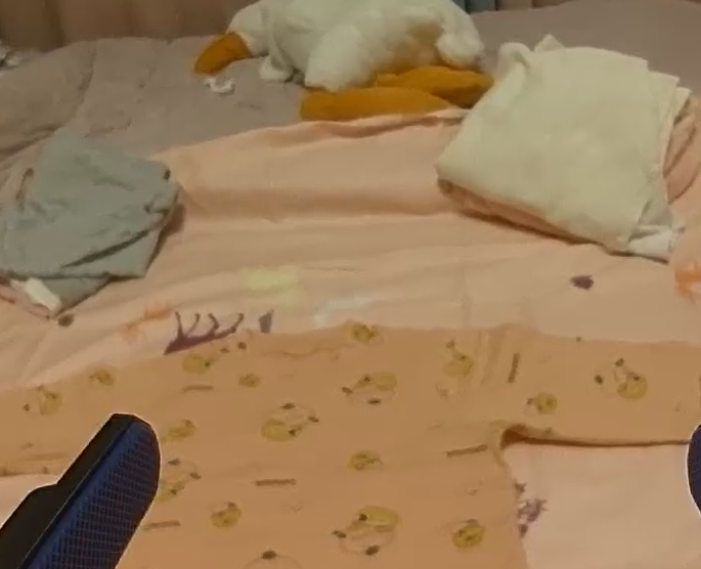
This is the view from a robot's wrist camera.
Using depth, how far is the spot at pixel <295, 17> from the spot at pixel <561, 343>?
Roughly 29.1 in.
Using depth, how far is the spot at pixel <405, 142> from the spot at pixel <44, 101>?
Roughly 29.7 in.
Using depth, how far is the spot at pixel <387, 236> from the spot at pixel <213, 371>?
Roughly 10.3 in.
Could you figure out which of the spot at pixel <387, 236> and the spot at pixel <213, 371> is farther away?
The spot at pixel <387, 236>.
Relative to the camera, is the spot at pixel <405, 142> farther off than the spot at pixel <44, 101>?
Nope.
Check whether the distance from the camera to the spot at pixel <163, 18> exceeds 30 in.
Yep.
